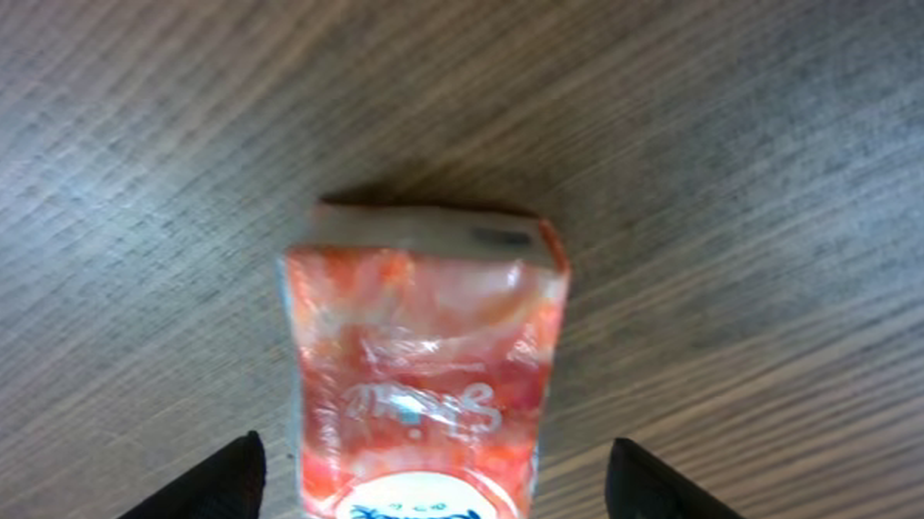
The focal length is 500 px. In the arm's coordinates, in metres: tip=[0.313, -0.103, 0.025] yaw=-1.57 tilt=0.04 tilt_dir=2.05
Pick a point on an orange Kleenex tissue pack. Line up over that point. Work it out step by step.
Orange Kleenex tissue pack: pixel (427, 285)
Spot straight below the gripper: (434, 443)
Error right in the image ≈ -0.002 m
Error up in the image ≈ 0.033 m
Image right, in the arm's axes = (cos(yaw), sin(yaw)) = (cos(-1.57), sin(-1.57)) = (0.001, -1.000)
Image up, in the arm's axes = (-sin(yaw), cos(yaw)) = (1.000, 0.001)
Move = error right × image right + error up × image up = -0.002 × (0.001, -1.000) + 0.033 × (1.000, 0.001) = (0.033, 0.002) m
Goal = tip + move = (0.313, -0.103) + (0.033, 0.002) = (0.346, -0.101) m
Distance to move = √(0.033² + 0.002²) = 0.033 m
Already lined up (within 0.02 m)? 0.033 ≥ 0.02, so no
